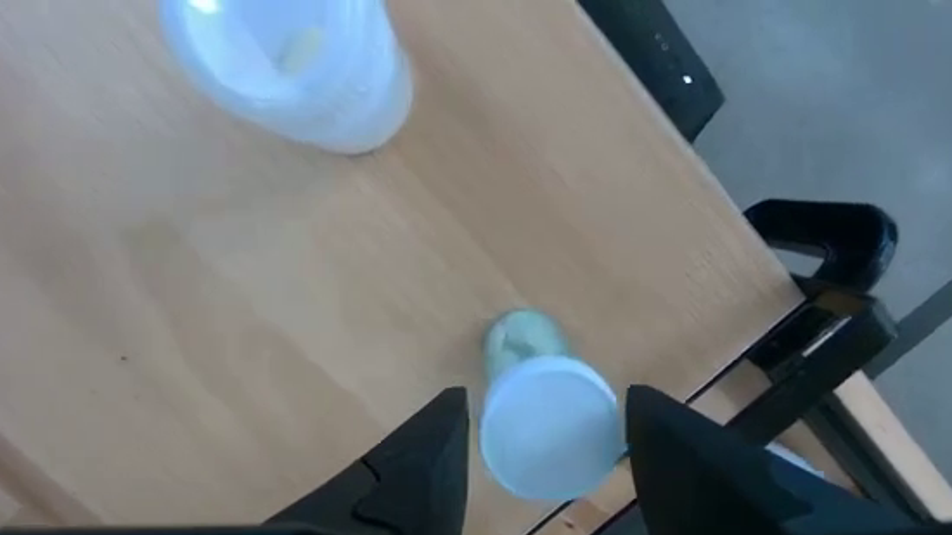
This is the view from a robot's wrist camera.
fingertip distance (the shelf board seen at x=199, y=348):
10.7 centimeters
